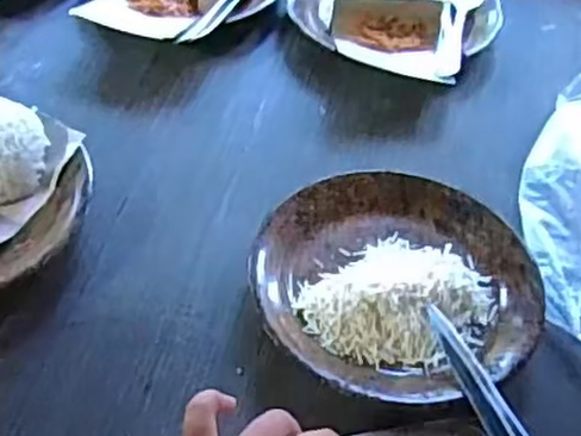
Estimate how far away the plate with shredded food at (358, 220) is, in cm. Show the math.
Opposite edges: (250, 282), (542, 282)
Real size ≈ 19.2 cm
Size in pixels = 542 − 250 = 292 px
Focal length ≈ 770 px
Distance = focal length × real size ÷ size in pixels = 770 × 19.2 ÷ 292 = 50.6 cm
